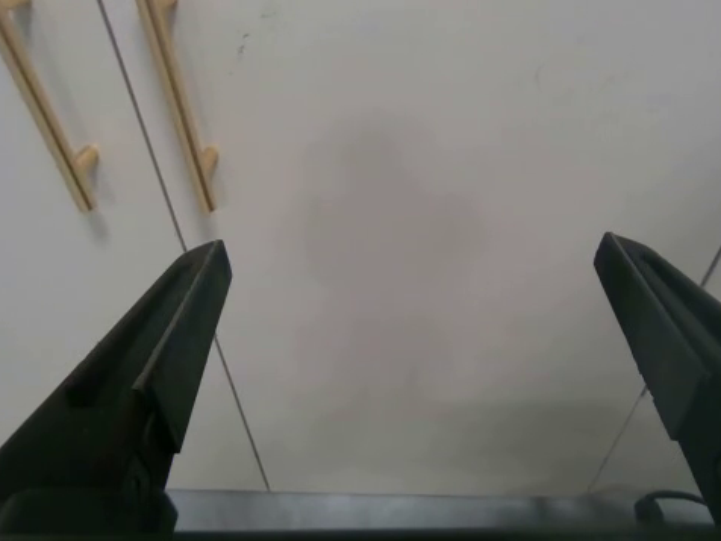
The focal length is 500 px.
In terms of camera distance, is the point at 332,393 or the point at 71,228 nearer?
the point at 71,228

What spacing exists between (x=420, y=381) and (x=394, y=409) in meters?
0.055

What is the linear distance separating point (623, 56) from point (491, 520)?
656mm

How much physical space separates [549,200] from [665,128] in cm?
7.9

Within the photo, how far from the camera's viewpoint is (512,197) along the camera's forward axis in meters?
0.326

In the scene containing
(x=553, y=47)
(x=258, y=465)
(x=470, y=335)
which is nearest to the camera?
(x=553, y=47)

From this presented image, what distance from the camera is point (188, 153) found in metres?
0.293

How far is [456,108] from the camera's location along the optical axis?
287mm

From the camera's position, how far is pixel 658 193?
1.045 feet

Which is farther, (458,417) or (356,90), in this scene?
(458,417)

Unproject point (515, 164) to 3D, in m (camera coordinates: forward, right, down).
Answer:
(0.310, 0.098, -0.067)

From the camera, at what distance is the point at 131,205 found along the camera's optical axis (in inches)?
13.48

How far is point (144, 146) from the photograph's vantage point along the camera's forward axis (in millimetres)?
313

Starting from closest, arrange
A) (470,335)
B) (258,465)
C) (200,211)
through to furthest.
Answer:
(200,211), (470,335), (258,465)

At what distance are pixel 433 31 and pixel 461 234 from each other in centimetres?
13.8

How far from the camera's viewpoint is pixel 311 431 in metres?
0.532

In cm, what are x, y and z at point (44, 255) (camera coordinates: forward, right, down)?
(37.4, -23.6, -1.1)

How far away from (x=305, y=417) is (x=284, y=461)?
0.335 feet

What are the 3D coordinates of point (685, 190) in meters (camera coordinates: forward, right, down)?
(0.316, 0.215, -0.053)

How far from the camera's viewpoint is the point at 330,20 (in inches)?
10.17

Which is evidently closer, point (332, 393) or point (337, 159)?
point (337, 159)

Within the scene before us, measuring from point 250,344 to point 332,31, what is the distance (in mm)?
274

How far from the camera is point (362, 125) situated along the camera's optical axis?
0.974 feet
